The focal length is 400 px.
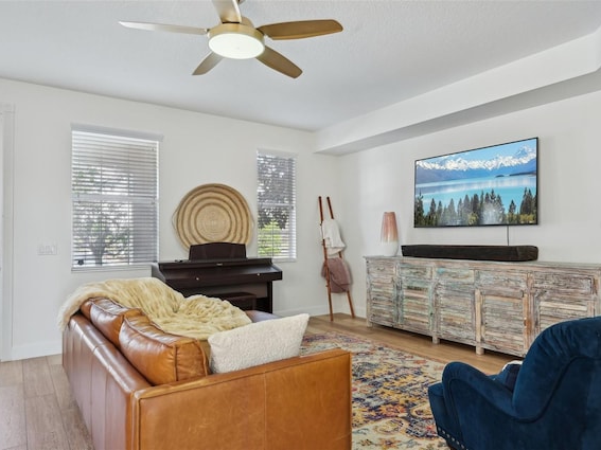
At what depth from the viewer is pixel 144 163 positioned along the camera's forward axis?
185 inches

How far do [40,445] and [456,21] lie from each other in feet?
12.5

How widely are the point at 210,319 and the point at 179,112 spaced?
8.99 feet

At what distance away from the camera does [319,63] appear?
3.56m

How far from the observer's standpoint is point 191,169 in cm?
497

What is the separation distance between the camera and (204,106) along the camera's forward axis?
4.79 m

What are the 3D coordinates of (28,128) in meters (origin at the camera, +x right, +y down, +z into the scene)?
(-2.76, -0.98, 4.04)

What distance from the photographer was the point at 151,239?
4700 millimetres

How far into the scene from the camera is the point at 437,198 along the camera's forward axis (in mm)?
4745

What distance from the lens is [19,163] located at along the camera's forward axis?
13.1 ft

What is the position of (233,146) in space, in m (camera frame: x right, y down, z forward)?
(-0.89, -1.04, 5.32)

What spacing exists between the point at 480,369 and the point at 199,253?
311 centimetres

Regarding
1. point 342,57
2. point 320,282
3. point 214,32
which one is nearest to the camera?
point 214,32

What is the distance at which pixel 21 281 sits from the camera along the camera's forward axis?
3983 millimetres

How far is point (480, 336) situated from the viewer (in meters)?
3.87

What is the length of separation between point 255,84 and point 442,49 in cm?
179

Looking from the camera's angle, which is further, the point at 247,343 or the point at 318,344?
the point at 318,344

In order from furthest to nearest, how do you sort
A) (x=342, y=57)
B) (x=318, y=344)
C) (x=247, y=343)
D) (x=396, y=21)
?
(x=318, y=344)
(x=342, y=57)
(x=396, y=21)
(x=247, y=343)

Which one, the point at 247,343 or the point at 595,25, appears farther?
the point at 595,25

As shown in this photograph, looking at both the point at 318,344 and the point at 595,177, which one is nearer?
the point at 595,177

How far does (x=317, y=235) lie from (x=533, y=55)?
11.7 feet

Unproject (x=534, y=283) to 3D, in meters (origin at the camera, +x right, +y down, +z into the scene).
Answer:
(2.05, 0.51, 3.51)

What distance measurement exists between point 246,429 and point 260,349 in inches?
11.4
